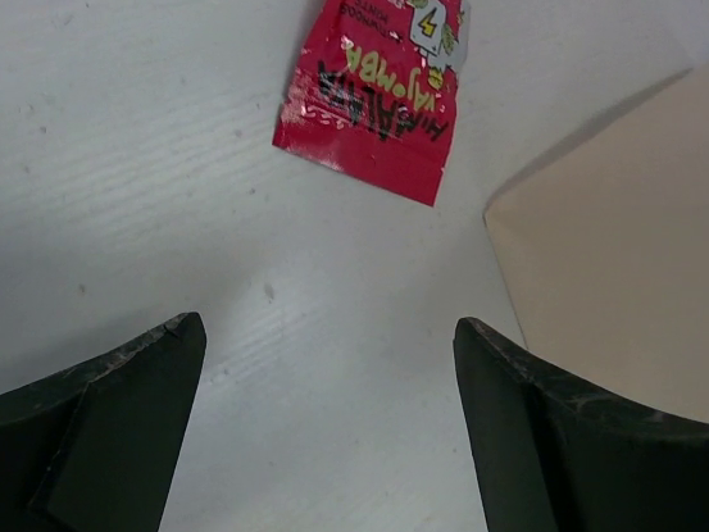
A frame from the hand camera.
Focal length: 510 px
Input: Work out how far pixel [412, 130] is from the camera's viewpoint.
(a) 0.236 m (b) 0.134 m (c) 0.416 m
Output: a
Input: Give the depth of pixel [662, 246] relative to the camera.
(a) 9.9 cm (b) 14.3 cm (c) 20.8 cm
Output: c
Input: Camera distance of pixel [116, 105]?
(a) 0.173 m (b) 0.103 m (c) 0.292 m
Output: a
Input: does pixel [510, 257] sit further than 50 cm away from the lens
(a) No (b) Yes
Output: a
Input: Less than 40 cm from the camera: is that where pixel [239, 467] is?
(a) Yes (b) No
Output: a
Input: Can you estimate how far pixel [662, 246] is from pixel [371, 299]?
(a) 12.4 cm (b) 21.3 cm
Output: a
